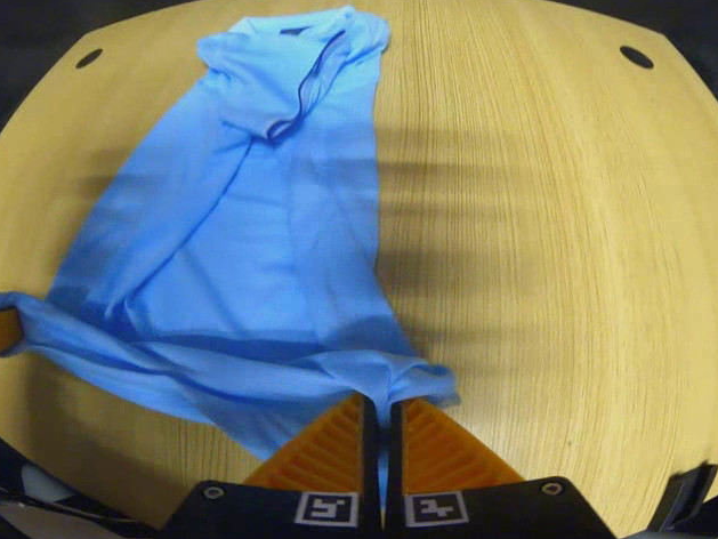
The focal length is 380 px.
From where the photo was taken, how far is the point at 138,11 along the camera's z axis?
0.397m

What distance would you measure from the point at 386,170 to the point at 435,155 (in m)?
0.042

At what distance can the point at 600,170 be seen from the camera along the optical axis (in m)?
0.252

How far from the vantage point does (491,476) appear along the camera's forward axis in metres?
0.083

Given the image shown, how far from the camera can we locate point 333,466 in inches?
3.72

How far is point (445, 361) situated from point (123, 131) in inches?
15.25

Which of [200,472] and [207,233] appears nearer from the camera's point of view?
[200,472]

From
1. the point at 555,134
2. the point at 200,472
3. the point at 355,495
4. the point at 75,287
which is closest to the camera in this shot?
the point at 355,495

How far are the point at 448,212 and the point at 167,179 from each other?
224 mm

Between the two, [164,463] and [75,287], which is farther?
[75,287]

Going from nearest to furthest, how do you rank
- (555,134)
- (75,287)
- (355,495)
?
(355,495)
(75,287)
(555,134)

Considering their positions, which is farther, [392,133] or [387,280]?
[392,133]

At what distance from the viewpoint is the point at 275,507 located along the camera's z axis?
0.067 m

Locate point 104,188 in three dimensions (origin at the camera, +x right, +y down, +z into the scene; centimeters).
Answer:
(-24.2, -7.9, 27.6)

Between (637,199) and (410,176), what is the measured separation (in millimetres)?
201

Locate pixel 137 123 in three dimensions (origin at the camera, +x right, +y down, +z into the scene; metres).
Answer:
(-0.237, -0.166, 0.304)

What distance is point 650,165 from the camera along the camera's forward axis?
0.252 meters

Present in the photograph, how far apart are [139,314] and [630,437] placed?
0.357 meters

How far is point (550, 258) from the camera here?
0.229 meters

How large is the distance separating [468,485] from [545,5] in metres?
0.648

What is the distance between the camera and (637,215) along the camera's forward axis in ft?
0.773

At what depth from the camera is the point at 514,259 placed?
23.0 centimetres

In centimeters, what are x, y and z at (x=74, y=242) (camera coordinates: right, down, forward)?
(-25.3, -2.0, 25.2)
